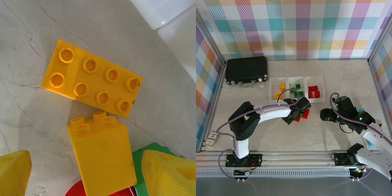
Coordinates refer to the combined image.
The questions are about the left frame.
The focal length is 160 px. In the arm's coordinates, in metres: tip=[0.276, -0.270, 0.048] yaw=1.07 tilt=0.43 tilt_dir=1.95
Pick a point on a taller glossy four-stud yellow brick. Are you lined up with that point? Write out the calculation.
Taller glossy four-stud yellow brick: pixel (103, 159)
Spot straight below the gripper: (86, 159)
Error right in the image ≈ 0.008 m
Error up in the image ≈ 0.001 m
Image right, in the arm's axes = (cos(yaw), sin(yaw)) = (cos(1.07), sin(1.07)) = (0.480, 0.877)
Image up, in the arm's axes = (-sin(yaw), cos(yaw)) = (-0.877, 0.480)
Move = error right × image right + error up × image up = 0.008 × (0.480, 0.877) + 0.001 × (-0.877, 0.480) = (0.003, 0.007) m
Goal = tip + move = (0.276, -0.270) + (0.003, 0.007) = (0.279, -0.263) m
Length of the move = √(0.003² + 0.007²) = 0.008 m
Lined up (within 0.02 m)? 0.008 < 0.02, so yes
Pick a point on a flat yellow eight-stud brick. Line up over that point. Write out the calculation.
Flat yellow eight-stud brick: pixel (93, 83)
Spot straight below the gripper: (86, 159)
Error right in the image ≈ 0.010 m
Error up in the image ≈ 0.043 m
Image right, in the arm's axes = (cos(yaw), sin(yaw)) = (cos(1.07), sin(1.07)) = (0.480, 0.877)
Image up, in the arm's axes = (-sin(yaw), cos(yaw)) = (-0.877, 0.480)
Move = error right × image right + error up × image up = 0.010 × (0.480, 0.877) + 0.043 × (-0.877, 0.480) = (-0.033, 0.029) m
Goal = tip + move = (0.276, -0.270) + (-0.033, 0.029) = (0.243, -0.241) m
Length of the move = √((-0.033)² + 0.029²) = 0.044 m
Lined up already (within 0.02 m)? 0.044 ≥ 0.02, so no
